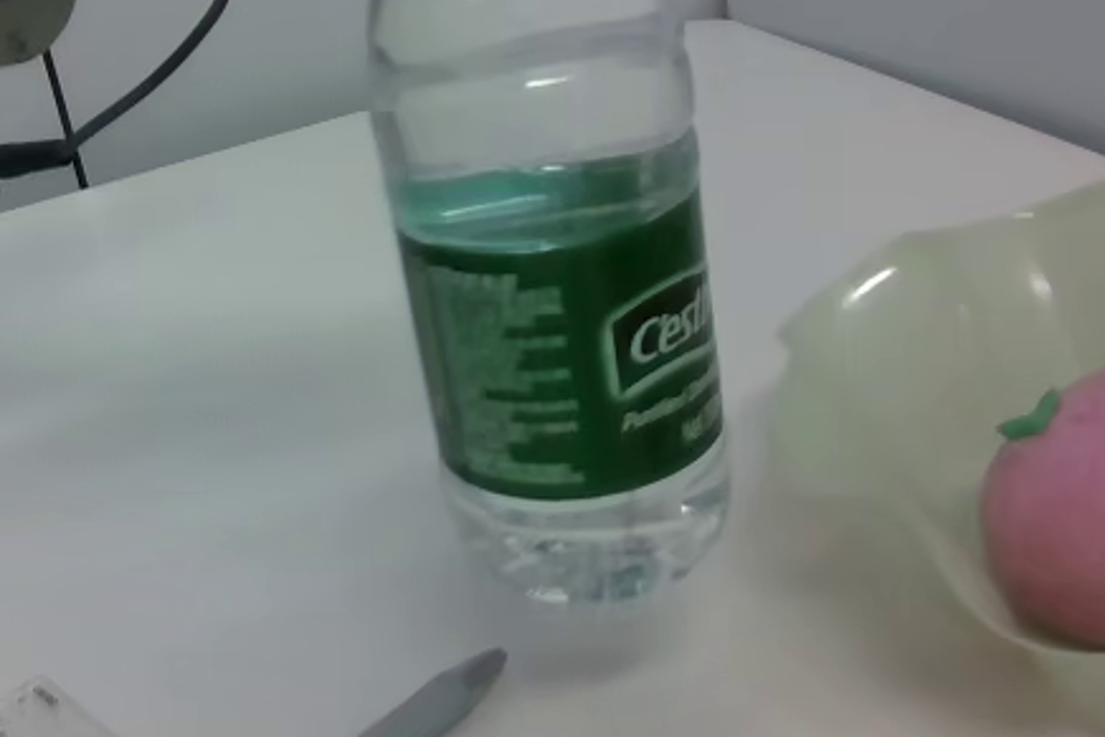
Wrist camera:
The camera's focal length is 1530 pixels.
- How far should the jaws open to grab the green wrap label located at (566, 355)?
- about 5.7 cm
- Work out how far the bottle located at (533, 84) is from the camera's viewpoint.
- about 27.4 cm
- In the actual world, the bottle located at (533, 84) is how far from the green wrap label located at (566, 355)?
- about 5.2 cm
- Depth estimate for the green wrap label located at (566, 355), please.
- about 28.9 cm
